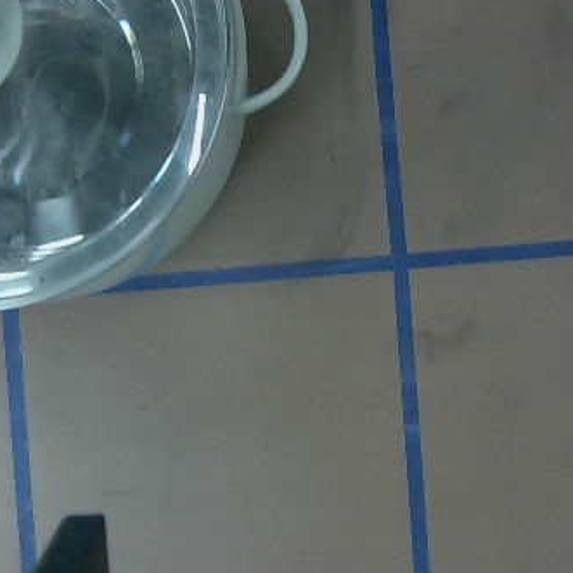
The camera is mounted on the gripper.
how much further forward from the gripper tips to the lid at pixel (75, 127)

29.8 cm

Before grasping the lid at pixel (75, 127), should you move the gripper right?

no

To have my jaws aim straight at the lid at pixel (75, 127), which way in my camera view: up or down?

up

